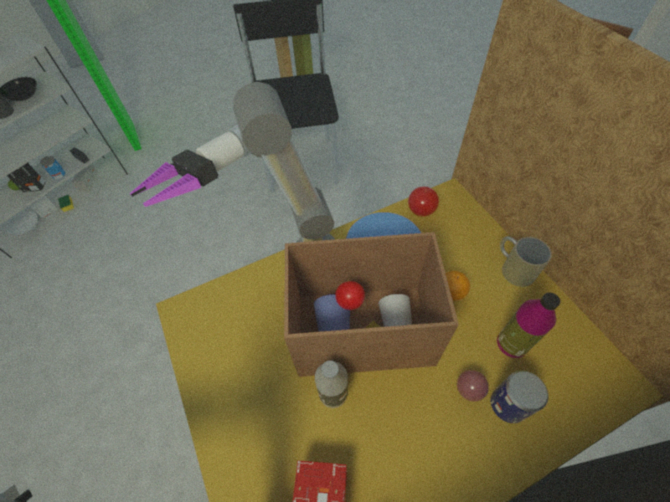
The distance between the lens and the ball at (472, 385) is 0.779 m.
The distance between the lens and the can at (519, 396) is 0.716 m.
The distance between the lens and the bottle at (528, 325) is 0.750 m.
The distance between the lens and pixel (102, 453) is 1.568 m.
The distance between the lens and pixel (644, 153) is 0.655 m.
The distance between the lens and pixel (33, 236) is 2.186 m.
